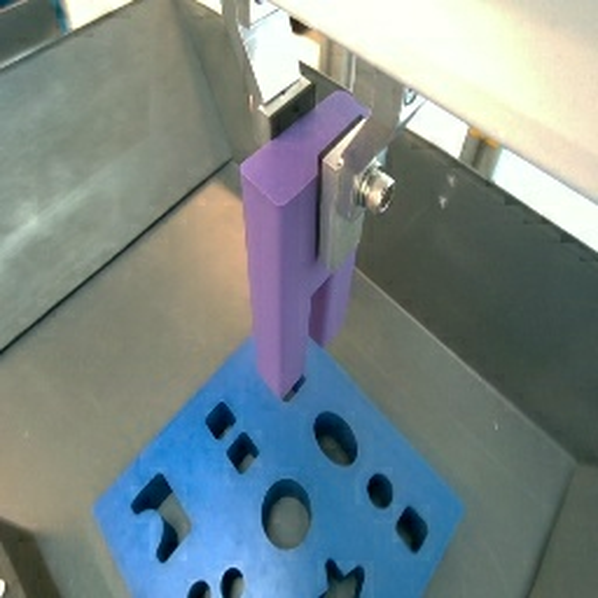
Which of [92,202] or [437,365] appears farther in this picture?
[92,202]

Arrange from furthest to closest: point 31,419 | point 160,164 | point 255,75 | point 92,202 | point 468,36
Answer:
1. point 160,164
2. point 92,202
3. point 31,419
4. point 255,75
5. point 468,36

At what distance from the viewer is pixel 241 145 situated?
570 millimetres

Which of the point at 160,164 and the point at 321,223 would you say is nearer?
the point at 321,223

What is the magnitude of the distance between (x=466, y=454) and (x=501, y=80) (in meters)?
0.382

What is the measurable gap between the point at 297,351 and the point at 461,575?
0.276m

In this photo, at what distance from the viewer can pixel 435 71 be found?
0.222 feet

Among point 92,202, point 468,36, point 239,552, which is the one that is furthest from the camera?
point 92,202

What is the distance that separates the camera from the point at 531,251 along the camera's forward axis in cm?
33.5

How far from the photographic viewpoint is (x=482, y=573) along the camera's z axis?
33.3 cm

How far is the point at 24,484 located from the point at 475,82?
0.469m

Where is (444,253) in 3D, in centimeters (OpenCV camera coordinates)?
(16.7, -3.7, 39.6)

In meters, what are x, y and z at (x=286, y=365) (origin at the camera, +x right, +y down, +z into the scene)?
(-0.003, 0.024, 0.177)

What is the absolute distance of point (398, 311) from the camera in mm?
461

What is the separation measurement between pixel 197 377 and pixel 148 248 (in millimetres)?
176

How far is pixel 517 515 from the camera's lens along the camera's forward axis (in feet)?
1.161

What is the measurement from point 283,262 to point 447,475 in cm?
32.2

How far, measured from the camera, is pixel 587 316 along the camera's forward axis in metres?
0.321

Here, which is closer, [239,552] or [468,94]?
[468,94]

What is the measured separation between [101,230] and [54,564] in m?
0.299

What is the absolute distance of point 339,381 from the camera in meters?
0.365

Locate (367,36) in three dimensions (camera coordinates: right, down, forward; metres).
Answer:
(0.016, -0.041, 0.074)

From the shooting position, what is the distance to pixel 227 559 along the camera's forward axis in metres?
0.297
